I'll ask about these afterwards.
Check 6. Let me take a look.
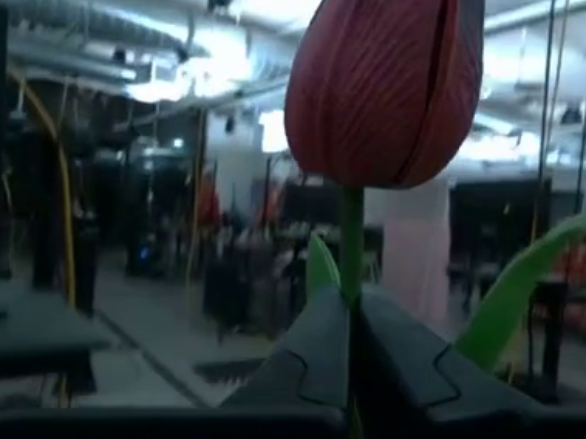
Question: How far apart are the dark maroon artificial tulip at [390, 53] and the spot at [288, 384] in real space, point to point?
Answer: 5.5 cm

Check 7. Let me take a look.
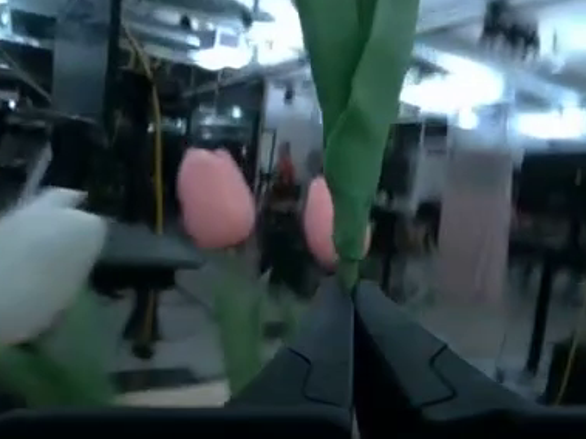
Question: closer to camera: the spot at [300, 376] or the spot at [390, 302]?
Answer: The spot at [300, 376]

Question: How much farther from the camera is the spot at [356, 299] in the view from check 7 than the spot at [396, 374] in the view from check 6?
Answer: 2.4 cm

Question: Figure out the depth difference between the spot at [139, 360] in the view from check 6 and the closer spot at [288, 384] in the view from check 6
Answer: 351.9 cm

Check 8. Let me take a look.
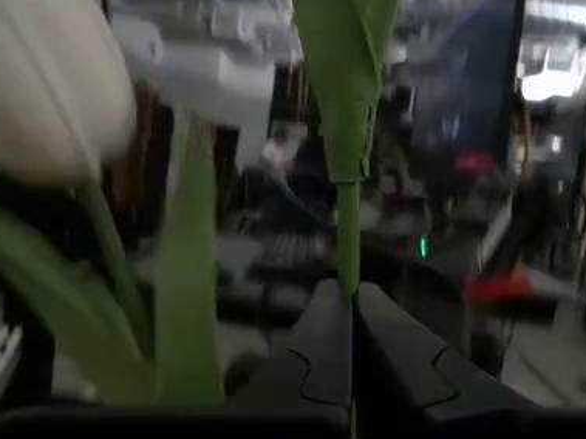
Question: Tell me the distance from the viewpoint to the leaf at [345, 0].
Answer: 9.9 cm

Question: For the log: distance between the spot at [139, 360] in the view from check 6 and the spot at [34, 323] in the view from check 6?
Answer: 286.2 cm

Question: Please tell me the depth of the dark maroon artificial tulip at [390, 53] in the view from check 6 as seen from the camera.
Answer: 8.4 cm

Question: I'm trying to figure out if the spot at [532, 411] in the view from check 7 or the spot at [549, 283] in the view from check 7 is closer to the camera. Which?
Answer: The spot at [532, 411] in the view from check 7

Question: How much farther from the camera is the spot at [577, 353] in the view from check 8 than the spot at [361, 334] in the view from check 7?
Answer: 364.6 cm

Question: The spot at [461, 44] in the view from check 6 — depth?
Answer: 8.5 cm

